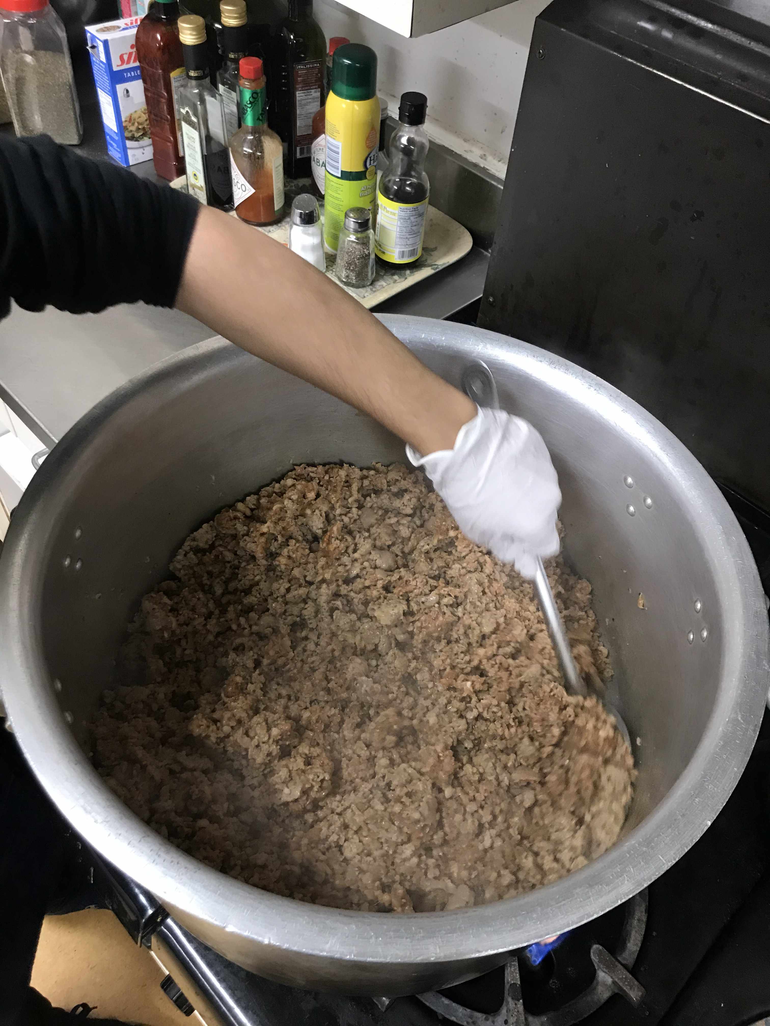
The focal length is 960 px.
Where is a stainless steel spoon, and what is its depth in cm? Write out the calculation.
Position in the image: (542, 585)
Edges: (471, 363), (628, 745)
Size in pixels = √((628 − 471)² + (745 − 363)²) = 413 px
Actual size ≈ 34.9 cm
Distance from the camera = focal length × actual size / size in pixels = 960 × 34.9 / 413 = 81.1 cm
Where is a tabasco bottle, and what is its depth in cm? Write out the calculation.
Position in the image: (255, 152)
Edges: (248, 57), (261, 224)
Size in pixels = √((261 − 248)² + (224 − 57)²) = 168 px
Actual size ≈ 17.1 cm
Distance from the camera = focal length × actual size / size in pixels = 960 × 17.1 / 168 = 97.7 cm
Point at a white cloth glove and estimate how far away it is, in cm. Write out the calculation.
Position in the image: (499, 487)
Edges: (464, 426), (534, 575)
Size in pixels = √((534 − 464)² + (575 − 426)²) = 165 px
Actual size ≈ 13.2 cm
Distance from the camera = focal length × actual size / size in pixels = 960 × 13.2 / 165 = 76.8 cm
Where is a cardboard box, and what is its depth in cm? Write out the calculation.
Position in the image: (120, 89)
Edges: (109, 22), (132, 163)
Size in pixels = √((132 − 109)² + (163 − 22)²) = 143 px
Actual size ≈ 15.9 cm
Distance from the camera = focal length × actual size / size in pixels = 960 × 15.9 / 143 = 106.7 cm
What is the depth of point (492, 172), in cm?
100.3
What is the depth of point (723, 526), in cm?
69.7
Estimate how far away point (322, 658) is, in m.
0.821
